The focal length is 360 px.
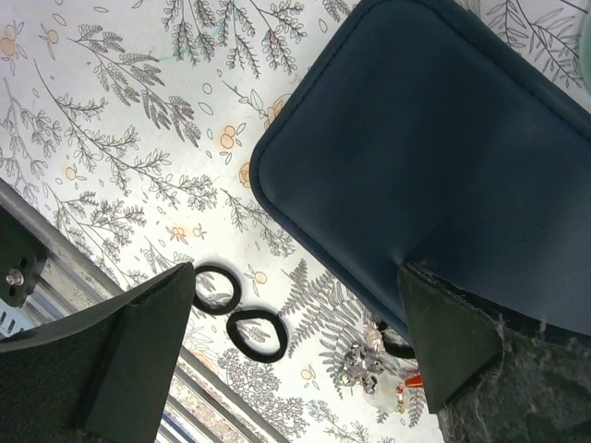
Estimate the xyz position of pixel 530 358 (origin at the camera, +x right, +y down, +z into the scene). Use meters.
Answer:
(0.043, 0.025, 0.066)

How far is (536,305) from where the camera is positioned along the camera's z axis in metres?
0.135

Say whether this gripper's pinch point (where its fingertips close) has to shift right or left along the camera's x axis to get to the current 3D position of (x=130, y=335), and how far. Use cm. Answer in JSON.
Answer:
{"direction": "left", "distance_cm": 4.3}

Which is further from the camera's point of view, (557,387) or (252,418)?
(252,418)

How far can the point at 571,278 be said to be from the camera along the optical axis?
12.9 centimetres

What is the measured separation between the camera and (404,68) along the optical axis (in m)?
0.129

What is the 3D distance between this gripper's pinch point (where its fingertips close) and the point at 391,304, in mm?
43

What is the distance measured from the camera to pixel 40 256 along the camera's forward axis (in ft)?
0.927

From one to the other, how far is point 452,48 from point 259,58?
0.110 meters

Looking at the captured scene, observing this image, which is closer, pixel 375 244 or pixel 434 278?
pixel 434 278

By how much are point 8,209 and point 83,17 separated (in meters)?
0.166

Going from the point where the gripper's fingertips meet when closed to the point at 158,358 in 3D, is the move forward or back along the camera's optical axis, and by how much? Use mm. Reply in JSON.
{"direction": "back", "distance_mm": 37}

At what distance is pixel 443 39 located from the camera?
4.85 inches

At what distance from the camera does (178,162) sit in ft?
0.755

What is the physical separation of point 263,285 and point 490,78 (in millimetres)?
168

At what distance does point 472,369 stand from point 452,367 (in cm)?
1.2

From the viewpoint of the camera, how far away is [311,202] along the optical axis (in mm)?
154

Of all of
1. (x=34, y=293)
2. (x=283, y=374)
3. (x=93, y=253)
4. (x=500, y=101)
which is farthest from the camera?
(x=34, y=293)

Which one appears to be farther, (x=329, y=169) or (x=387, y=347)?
(x=387, y=347)

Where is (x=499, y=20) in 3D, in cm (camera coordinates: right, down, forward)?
(9.1, -9.3, 16.1)

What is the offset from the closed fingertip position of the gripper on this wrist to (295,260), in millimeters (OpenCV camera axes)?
(-1, 3, 74)

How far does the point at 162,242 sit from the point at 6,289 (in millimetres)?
158

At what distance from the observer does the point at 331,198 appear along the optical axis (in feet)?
0.494

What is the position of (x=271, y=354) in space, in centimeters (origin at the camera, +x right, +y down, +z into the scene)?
(-1.8, 8.8, 24.5)

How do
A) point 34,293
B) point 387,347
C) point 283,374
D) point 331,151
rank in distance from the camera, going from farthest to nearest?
point 34,293, point 283,374, point 387,347, point 331,151

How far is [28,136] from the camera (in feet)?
0.861

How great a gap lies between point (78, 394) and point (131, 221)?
0.199m
